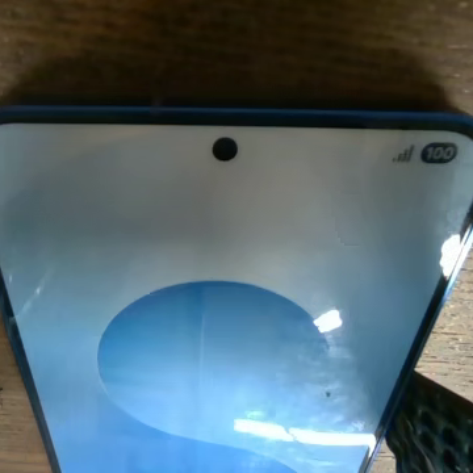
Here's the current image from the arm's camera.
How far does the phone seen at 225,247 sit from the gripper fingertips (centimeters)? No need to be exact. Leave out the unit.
4

